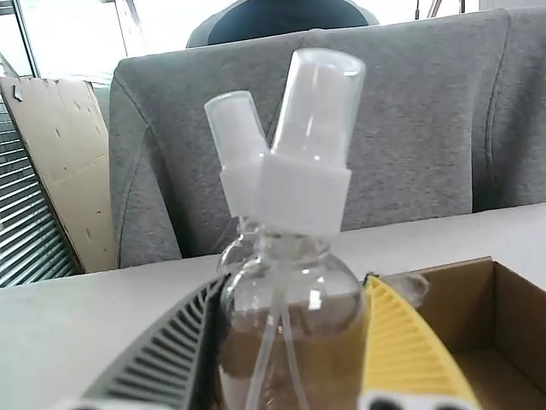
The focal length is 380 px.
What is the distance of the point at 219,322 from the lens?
105 millimetres

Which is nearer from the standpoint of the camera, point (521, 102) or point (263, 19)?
point (521, 102)

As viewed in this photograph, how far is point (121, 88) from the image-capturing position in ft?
1.17

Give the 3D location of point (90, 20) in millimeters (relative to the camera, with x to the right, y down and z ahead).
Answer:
(-770, -775, 1616)

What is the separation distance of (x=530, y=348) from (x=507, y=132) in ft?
0.92

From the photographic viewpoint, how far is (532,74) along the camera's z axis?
372 millimetres

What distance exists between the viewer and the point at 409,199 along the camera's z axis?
375 mm

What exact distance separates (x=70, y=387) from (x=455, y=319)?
22.7 cm

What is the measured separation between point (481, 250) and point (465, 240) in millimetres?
21

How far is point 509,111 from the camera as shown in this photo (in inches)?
15.11

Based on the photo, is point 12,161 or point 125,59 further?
point 12,161

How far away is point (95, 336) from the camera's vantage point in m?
0.28

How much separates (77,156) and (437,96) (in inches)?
40.03

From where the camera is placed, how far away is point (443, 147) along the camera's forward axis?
0.36 metres

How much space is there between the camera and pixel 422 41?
331 mm

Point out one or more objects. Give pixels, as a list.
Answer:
- clear bottle [286,299]

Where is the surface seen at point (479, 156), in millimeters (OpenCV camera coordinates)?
(209, -50, 392)
